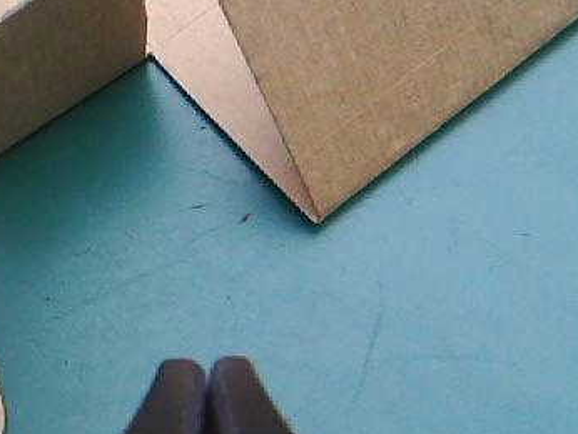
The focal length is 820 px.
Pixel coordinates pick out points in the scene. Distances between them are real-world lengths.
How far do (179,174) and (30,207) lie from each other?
59 millimetres

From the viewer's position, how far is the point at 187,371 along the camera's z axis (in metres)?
0.112

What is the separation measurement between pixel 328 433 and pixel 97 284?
0.318 feet

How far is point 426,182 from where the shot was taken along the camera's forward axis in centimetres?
32.3

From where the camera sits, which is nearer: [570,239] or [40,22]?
[40,22]

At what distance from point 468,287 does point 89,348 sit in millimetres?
138

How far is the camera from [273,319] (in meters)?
0.298

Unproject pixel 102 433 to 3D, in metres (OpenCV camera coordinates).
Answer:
(-0.063, 0.074, 0.278)

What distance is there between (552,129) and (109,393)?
0.196 meters

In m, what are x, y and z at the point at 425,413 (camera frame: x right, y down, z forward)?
(0.045, 0.066, 0.290)

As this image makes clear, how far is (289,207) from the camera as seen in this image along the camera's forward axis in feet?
1.033

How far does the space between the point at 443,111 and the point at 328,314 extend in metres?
0.091

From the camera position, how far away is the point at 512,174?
32.7cm

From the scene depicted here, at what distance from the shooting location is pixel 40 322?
0.291m

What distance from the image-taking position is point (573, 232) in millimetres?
319

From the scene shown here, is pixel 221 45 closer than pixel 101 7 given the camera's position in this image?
No

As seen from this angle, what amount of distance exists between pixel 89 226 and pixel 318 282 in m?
0.088

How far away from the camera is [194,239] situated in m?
0.307

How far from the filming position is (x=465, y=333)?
0.989 feet

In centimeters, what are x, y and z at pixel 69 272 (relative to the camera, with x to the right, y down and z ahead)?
(-8.1, 2.1, 29.9)
